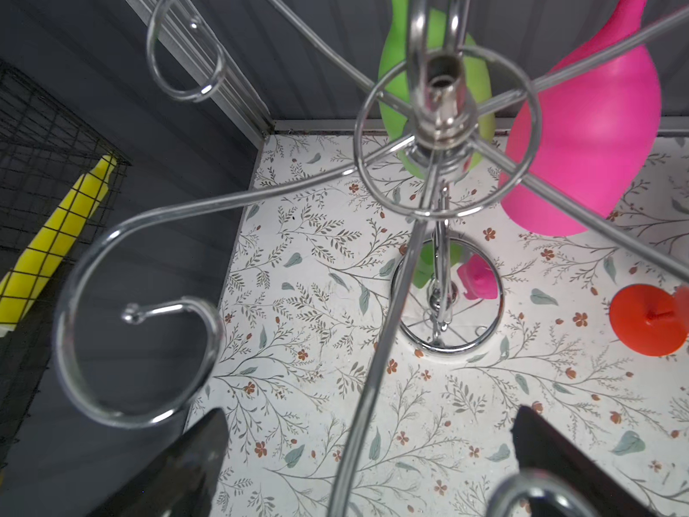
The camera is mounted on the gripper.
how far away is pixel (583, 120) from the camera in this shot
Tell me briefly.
Close to 139 mm.

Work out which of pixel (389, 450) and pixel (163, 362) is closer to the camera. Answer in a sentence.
Pixel (389, 450) is closer to the camera.

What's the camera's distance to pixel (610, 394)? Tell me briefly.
Around 298 mm.

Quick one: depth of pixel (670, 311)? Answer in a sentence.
I'd estimate 296 mm.

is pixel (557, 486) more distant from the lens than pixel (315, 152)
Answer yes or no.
no

